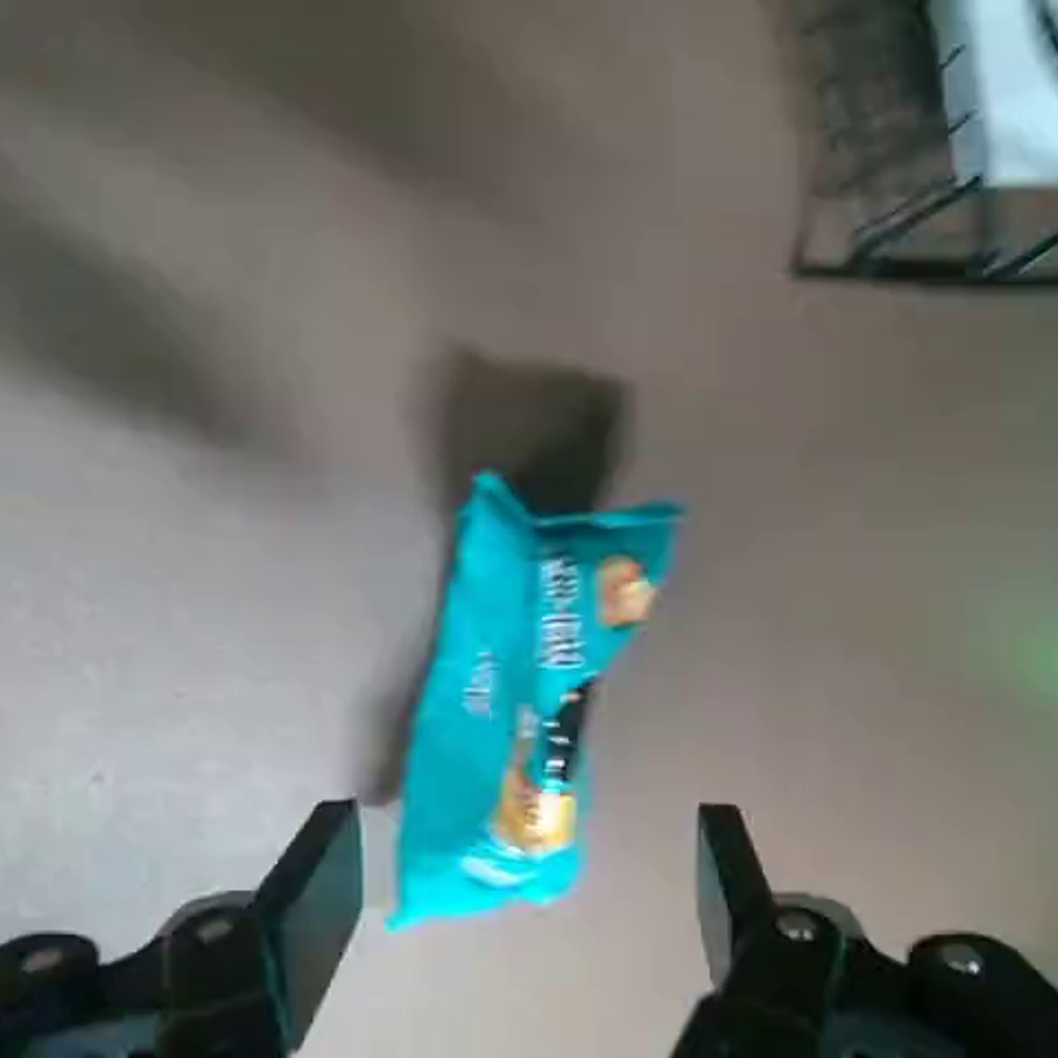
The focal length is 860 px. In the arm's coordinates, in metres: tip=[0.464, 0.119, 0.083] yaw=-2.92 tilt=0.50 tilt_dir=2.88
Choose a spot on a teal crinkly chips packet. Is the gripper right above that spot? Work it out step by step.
Teal crinkly chips packet: at (530, 697)
Where the gripper would land: (420, 659)
Error right in the image ≈ 0.015 m
Error up in the image ≈ 0.005 m, ignoring height (the point only appears below the landing spot because of the viewpoint)
Image right, in the arm's axes = (cos(yaw), sin(yaw)) = (cos(-2.92), sin(-2.92)) = (-0.976, -0.220)
Image up, in the arm's axes = (-sin(yaw), cos(yaw)) = (0.220, -0.976)
Move = error right * image right + error up * image up = 0.015 * (-0.976, -0.220) + 0.005 * (0.220, -0.976) = (-0.014, -0.008) m
Goal = tip + move = (0.464, 0.119) + (-0.014, -0.008) = (0.450, 0.111) m
Length of the move = sqrt((-0.014)^2 + (-0.008)^2) = 0.016 m
Lined up (within 0.02 m)? 0.016 < 0.02, so yes
